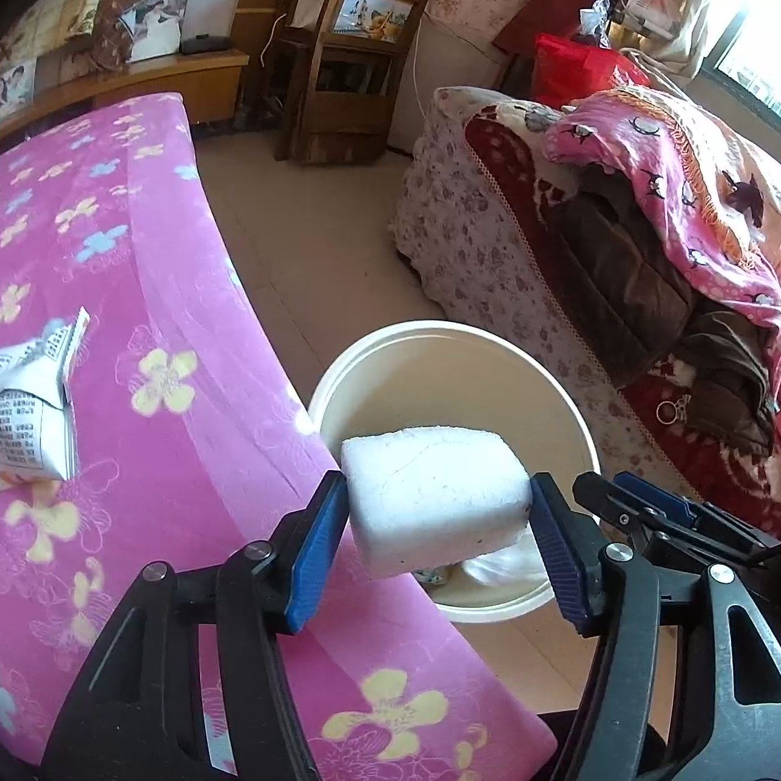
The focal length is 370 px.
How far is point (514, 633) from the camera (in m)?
0.57
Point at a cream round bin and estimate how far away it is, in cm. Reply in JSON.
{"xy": [413, 374], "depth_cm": 38.4}
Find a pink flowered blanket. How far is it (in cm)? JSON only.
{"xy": [199, 445], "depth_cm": 13.7}
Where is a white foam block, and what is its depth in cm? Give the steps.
Location: (434, 496)
Endpoints: (350, 511), (527, 480)
Span in the image = sqrt((527 - 350)^2 + (511 - 480)^2) = 180 px
True span: about 5.9 cm
Distance = focal length * true span / span in the image = 370 * 5.9 / 180 = 12.1 cm
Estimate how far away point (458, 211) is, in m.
0.69
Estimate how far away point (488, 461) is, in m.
0.12
